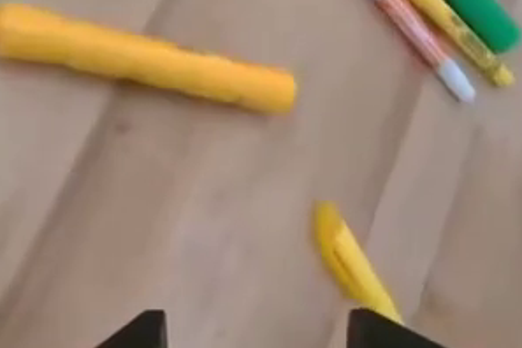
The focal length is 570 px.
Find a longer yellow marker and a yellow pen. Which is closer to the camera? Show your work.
Longer yellow marker: pixel (32, 34), depth ≈ 18.9 cm
Yellow pen: pixel (340, 250), depth ≈ 26.3 cm
Comparison: 18.9 < 26.3
Closer to the camera: longer yellow marker
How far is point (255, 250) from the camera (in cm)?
24.5
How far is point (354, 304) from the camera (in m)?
0.271
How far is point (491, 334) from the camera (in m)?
0.321
